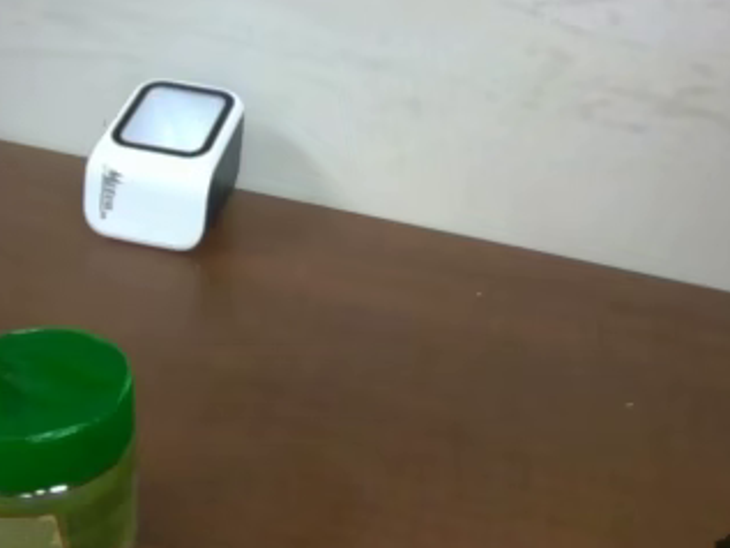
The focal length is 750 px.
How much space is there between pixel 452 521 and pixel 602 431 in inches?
4.84

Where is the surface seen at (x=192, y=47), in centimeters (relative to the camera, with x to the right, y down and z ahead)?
(-14.2, -18.5, 60.9)

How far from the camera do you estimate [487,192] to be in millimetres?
616

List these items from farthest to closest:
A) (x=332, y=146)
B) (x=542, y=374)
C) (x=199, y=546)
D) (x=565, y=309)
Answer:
(x=332, y=146), (x=565, y=309), (x=542, y=374), (x=199, y=546)

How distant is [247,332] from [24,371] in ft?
0.671

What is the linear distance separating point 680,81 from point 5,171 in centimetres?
53.7

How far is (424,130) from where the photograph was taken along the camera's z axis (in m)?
0.603

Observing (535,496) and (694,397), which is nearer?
(535,496)

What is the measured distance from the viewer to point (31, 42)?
0.635 metres

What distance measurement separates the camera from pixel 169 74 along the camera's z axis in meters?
0.623

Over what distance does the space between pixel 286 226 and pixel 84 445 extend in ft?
1.221

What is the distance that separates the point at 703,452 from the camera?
16.48 inches

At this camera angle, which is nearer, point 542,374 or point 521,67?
point 542,374

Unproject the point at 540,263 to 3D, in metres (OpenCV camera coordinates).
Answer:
(0.139, -0.008, 0.605)

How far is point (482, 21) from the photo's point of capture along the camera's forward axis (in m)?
0.557

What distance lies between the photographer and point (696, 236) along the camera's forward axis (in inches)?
23.52

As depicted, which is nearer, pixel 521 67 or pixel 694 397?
pixel 694 397

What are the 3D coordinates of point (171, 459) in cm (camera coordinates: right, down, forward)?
(-9.3, 8.9, 35.2)

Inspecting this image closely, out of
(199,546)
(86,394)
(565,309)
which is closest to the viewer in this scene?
(86,394)

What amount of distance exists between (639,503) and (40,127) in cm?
57.9

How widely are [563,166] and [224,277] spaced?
0.278 m

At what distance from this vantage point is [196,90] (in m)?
0.584

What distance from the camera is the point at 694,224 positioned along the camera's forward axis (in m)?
0.594
